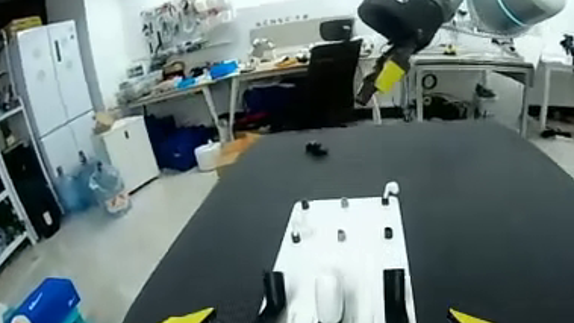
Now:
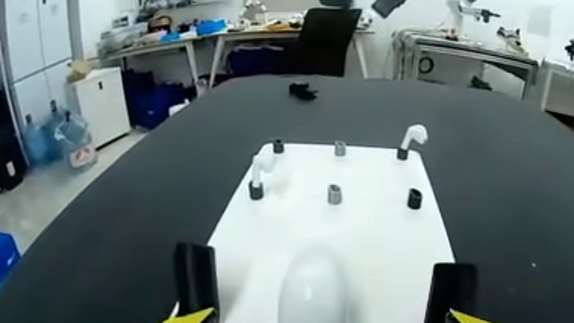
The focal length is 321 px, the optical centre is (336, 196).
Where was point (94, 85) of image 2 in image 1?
[120, 135]
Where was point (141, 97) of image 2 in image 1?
[165, 141]
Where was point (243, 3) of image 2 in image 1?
[250, 42]
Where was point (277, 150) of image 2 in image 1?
[305, 207]
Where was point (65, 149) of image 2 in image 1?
[100, 197]
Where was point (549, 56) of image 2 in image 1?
[545, 54]
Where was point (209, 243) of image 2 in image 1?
[276, 270]
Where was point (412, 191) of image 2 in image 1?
[386, 229]
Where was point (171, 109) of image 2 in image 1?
[197, 151]
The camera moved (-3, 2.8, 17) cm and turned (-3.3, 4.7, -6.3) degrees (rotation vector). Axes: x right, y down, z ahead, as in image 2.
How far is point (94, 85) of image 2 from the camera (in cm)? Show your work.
Same point in image 1: (120, 135)
Lens distortion: too large to triangulate
Depth by eye ≈ 187.9 cm
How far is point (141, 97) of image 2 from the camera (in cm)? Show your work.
Same point in image 1: (165, 141)
Lens distortion: too large to triangulate
Depth by eye ≈ 233.8 cm
